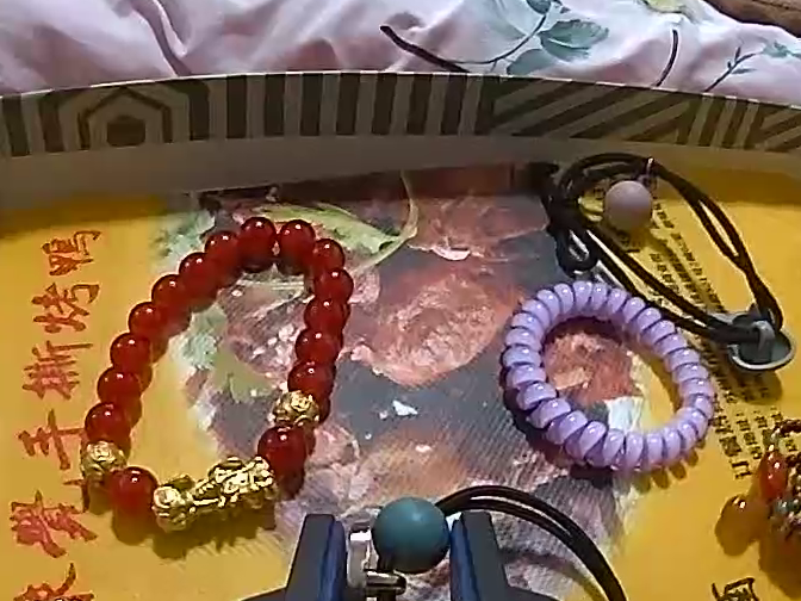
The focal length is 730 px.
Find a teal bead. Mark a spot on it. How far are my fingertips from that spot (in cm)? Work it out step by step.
Where the fingertips would meet: pixel (403, 535), depth ≈ 13.1 cm
Teal bead: pixel (409, 534), depth ≈ 11.9 cm
Forward = object depth - fingertip depth = 11.9 - 13.1 = -1.2 cm
Right of the fingertips ≈ 0.1 cm
Down from the fingertips ≈ -0.3 cm
Total distance = sqrt(forward^2 + right^2 + down^2) = sqrt((-1.2)^2 + 0.1^2 + (-0.3)^2) = 1.2 cm
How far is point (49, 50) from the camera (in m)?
0.351
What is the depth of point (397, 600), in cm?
13.5
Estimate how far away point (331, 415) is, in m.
0.159
